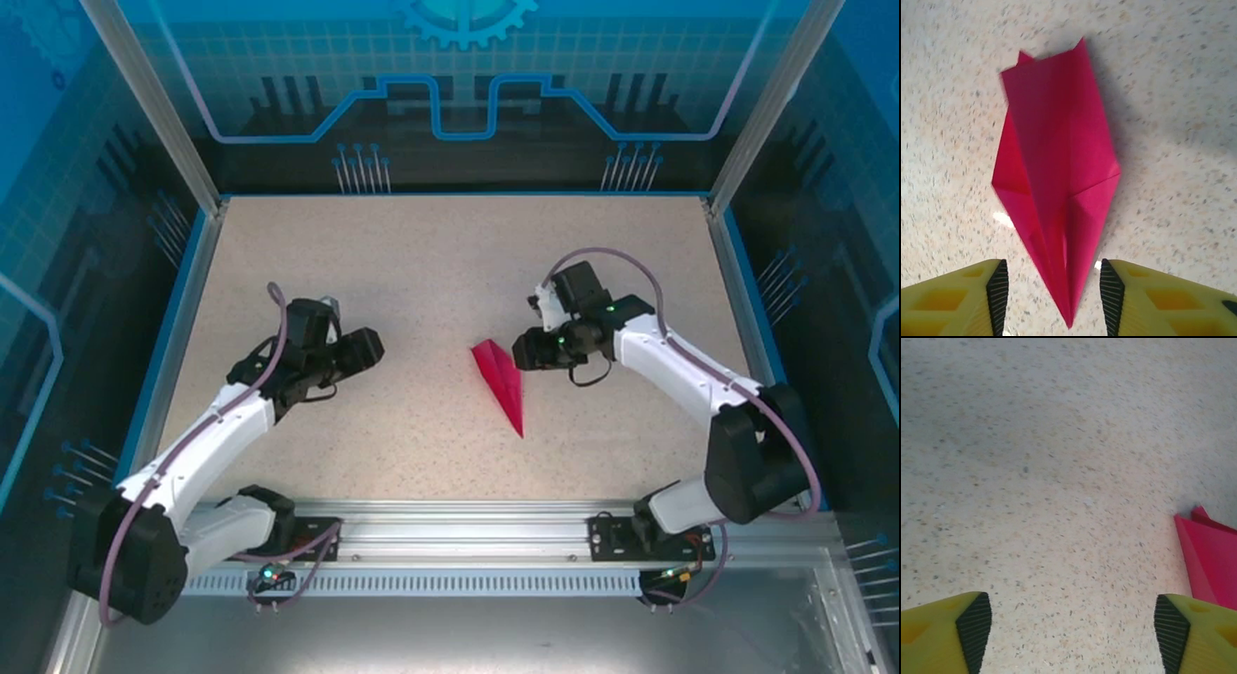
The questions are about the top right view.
Is it the speckled table at (x=1188, y=91) or the surface at (x=1077, y=292) that's closer to the camera?
Answer:
the speckled table at (x=1188, y=91)
How much distance separates the camera from the surface at (x=1098, y=104) (cm)? No need to be exact.
Answer:
approx. 17 cm
How far does the paper plane at (x=1060, y=181) lie from the point of view of this shot (cm)? No need to be exact.
Answer:
approx. 18 cm
